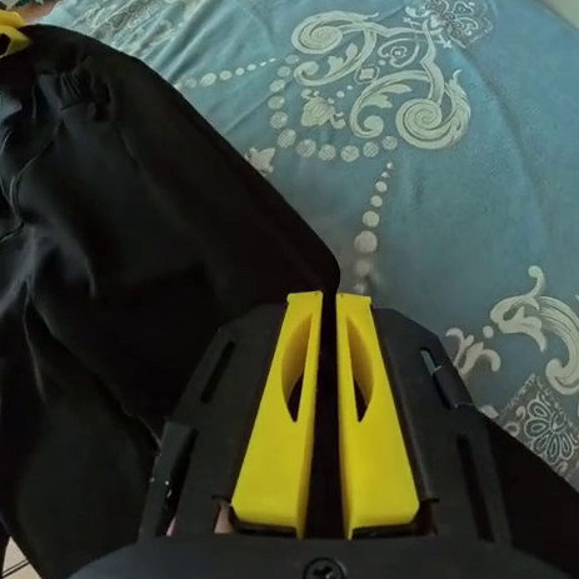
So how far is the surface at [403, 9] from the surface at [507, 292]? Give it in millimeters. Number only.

388

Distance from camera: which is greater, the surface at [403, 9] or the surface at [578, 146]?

surface at [403, 9]

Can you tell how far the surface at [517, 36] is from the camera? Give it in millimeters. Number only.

331

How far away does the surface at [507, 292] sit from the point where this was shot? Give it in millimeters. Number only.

284

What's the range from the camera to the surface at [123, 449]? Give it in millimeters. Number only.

288

